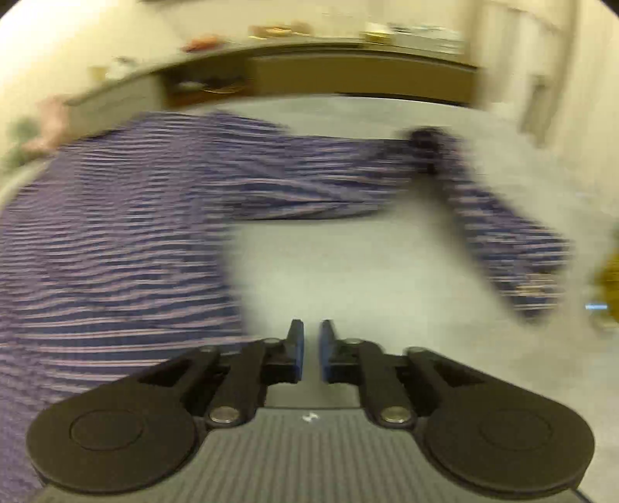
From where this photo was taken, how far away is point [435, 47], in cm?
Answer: Depth: 125.0 cm.
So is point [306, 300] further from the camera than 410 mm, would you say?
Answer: No.
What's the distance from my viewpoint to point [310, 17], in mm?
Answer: 1188 mm from the camera.
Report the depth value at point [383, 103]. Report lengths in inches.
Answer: I'd estimate 16.2 in.
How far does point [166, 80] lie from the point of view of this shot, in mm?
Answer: It's about 1169 mm away.
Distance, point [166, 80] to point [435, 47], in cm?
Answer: That's roughly 154.8 cm.
